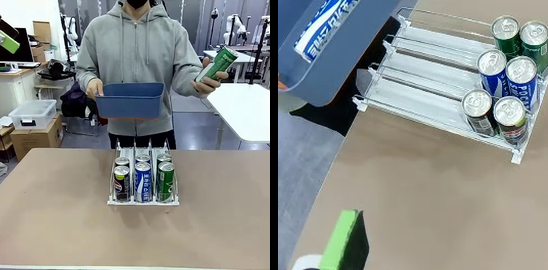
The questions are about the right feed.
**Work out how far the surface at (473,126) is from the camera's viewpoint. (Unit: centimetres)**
63.6

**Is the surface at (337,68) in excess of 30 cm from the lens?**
yep

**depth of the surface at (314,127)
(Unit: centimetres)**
197.2

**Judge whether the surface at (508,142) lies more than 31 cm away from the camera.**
yep

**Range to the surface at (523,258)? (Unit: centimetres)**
61.2

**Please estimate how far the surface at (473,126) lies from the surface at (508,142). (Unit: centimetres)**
7.9

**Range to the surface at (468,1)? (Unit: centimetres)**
83.3

